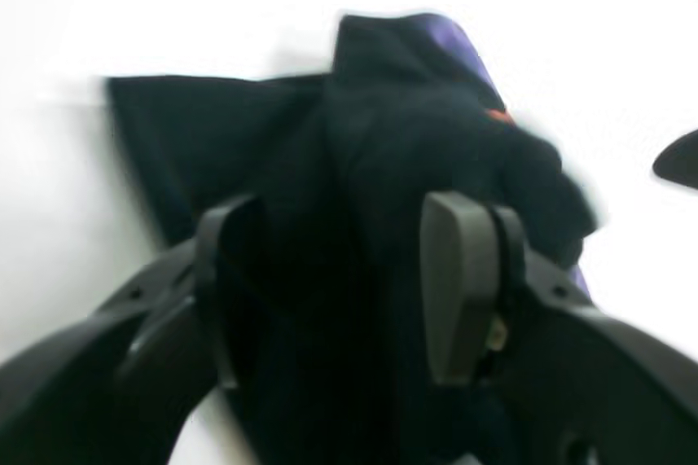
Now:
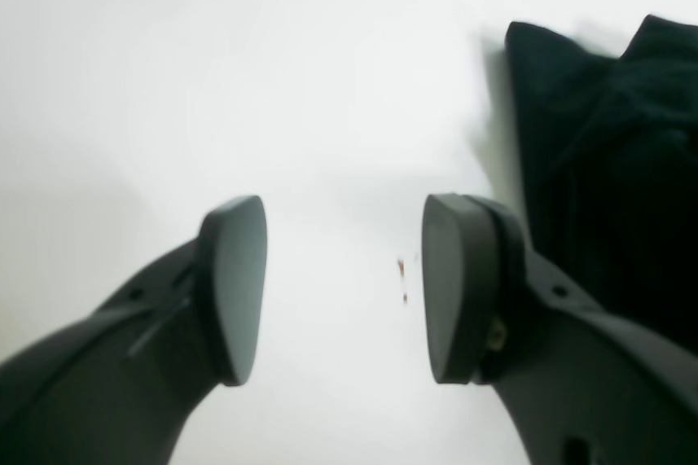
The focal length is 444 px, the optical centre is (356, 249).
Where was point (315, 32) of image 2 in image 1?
out of view
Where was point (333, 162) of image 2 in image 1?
out of view
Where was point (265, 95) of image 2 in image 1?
out of view
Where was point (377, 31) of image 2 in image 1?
out of view
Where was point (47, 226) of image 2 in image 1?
out of view
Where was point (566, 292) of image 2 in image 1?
on the gripper
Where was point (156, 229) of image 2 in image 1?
out of view
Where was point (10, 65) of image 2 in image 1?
out of view
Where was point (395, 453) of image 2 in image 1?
out of view
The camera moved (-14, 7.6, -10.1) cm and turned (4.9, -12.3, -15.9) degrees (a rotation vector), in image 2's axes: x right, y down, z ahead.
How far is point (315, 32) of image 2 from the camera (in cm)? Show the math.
Match in image 1: out of view, so can't triangulate
Estimated depth ≈ 25.2 cm
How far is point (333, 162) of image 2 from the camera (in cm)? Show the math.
Match in image 1: out of view, so can't triangulate
Estimated depth ≈ 23.8 cm
